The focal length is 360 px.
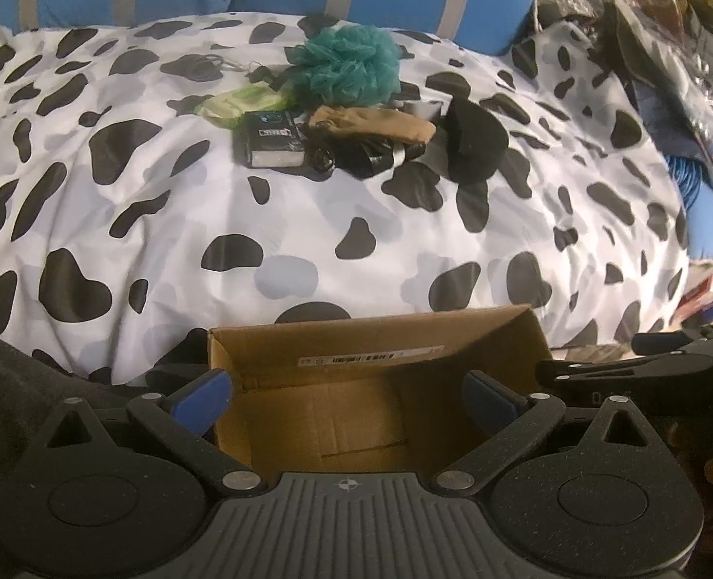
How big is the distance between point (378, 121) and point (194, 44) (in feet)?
1.022

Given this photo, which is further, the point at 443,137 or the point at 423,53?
the point at 423,53

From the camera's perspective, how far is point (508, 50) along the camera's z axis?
2.018ft

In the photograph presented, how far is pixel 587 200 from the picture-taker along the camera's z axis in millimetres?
429

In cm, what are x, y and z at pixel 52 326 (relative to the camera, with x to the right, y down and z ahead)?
(-25.1, 3.1, 22.0)

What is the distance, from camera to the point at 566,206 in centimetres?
40.9

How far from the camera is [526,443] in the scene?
72 millimetres

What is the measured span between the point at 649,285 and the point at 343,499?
0.596 metres

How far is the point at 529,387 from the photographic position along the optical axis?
0.938ft

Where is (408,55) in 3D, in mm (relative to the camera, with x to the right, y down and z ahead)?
(85, -374, 487)

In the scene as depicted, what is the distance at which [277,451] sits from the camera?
333 mm

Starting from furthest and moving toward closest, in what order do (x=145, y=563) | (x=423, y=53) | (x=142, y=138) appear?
(x=423, y=53), (x=142, y=138), (x=145, y=563)

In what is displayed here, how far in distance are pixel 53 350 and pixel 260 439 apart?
219 millimetres

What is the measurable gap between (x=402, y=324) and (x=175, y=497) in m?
0.224

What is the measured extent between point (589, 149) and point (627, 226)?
165 millimetres

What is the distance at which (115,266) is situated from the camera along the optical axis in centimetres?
23.7

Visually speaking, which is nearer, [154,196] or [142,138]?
[154,196]

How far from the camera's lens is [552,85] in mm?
575

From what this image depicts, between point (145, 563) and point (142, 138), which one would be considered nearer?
point (145, 563)

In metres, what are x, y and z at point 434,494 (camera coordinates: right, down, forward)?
(0.015, 0.038, 0.058)

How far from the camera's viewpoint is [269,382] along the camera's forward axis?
33.5 cm

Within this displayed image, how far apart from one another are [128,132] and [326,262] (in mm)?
252

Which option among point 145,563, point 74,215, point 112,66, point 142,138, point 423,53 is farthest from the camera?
point 423,53
